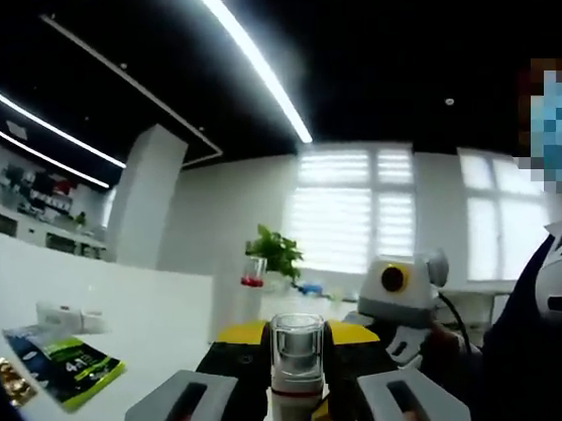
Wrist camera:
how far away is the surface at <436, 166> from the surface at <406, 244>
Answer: 113 cm
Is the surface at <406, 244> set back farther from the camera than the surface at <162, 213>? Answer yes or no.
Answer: No
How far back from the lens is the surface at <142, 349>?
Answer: 21 cm
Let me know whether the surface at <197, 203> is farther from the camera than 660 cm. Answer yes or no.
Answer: No
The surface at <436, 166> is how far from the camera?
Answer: 220 cm
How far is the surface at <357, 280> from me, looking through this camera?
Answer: 222 cm
